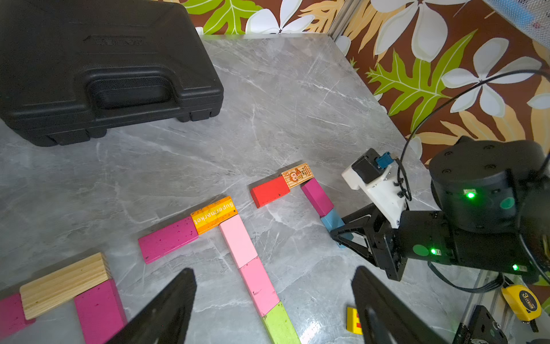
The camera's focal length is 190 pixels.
Q: Sideways distance, fingertips to the plain wood block at pixel [64, 284]?
A: Around 8.0 inches left.
Q: What's the sideways correction so the jaws line up with the magenta block at pixel [168, 239]?
A: 5.0 inches left.
Q: Up or down in the image to point at the plain wood block at pixel [64, 284]?
A: Head down to aim at the plain wood block at pixel [64, 284].
Q: Along the gripper's pointing direction, would the plain wood block at pixel [64, 284] lie beyond a 1.5 inches advance? Answer yes or no.
A: yes
